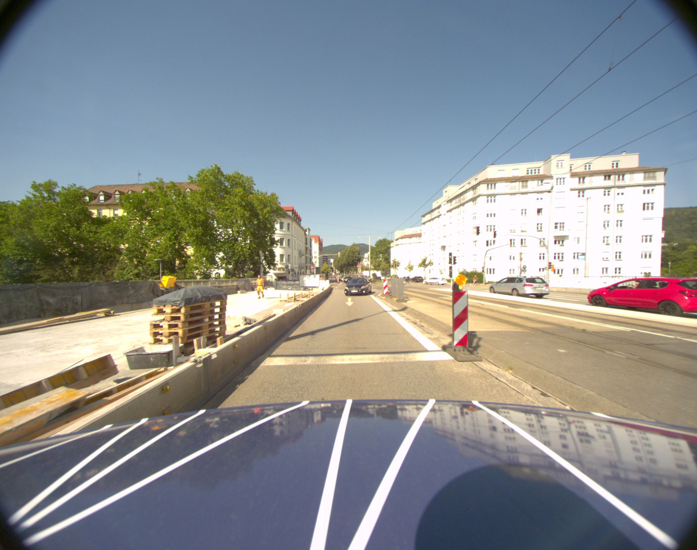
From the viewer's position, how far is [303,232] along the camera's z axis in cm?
6686

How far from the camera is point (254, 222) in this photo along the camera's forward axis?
3014 cm

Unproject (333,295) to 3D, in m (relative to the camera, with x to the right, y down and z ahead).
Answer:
(-1.34, 1.51, 20.51)

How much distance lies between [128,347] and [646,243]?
69.2 metres

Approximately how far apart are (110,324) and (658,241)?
71.5 m

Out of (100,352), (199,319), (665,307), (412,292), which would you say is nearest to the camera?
(199,319)

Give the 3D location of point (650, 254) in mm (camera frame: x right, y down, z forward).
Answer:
(52864, -4115, 43008)

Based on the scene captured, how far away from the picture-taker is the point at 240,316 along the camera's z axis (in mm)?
11511

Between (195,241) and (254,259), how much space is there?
6944 mm

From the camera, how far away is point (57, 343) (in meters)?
6.55

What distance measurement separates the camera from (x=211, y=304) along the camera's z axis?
5.54 metres

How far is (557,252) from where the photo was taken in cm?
4567

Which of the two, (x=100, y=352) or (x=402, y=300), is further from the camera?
(x=402, y=300)

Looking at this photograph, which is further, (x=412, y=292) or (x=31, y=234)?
(x=31, y=234)

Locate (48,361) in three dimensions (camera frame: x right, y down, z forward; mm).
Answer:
(-6551, 1813, 5319)

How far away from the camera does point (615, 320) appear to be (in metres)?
7.91

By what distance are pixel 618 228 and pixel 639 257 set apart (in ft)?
19.6

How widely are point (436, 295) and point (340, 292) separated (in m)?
10.8

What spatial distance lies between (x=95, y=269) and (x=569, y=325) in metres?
50.1

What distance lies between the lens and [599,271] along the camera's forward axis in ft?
146

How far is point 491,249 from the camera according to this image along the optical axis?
47870 millimetres

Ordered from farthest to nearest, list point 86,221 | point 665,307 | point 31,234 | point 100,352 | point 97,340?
point 86,221 → point 31,234 → point 665,307 → point 97,340 → point 100,352

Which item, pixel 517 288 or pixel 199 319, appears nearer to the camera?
pixel 199 319
